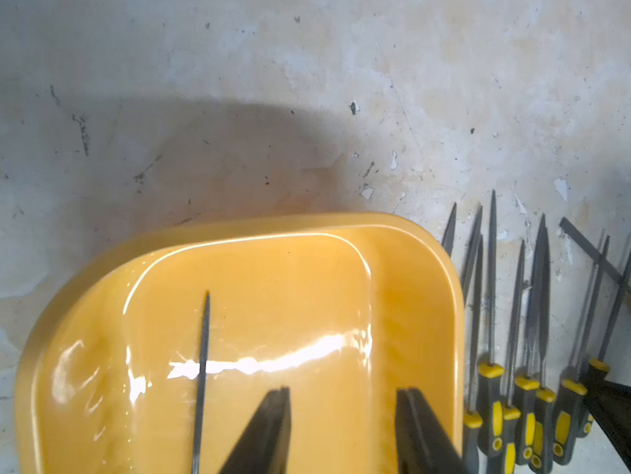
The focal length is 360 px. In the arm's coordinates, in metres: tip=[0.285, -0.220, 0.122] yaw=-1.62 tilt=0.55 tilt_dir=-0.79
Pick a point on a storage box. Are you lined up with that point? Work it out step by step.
Storage box: pixel (296, 268)
Spot straight below the gripper: (273, 285)
Error right in the image ≈ 0.013 m
Error up in the image ≈ 0.008 m
Image right, in the arm's axes = (cos(yaw), sin(yaw)) = (cos(-1.62), sin(-1.62)) = (-0.049, -0.999)
Image up, in the arm's axes = (-sin(yaw), cos(yaw)) = (0.999, -0.049)
Move = error right × image right + error up × image up = 0.013 × (-0.049, -0.999) + 0.008 × (0.999, -0.049) = (0.007, -0.013) m
Goal = tip + move = (0.285, -0.220) + (0.007, -0.013) = (0.292, -0.233) m
Distance to move = √(0.007² + (-0.013)²) = 0.015 m
Lined up (within 0.02 m)? 0.015 < 0.02, so yes
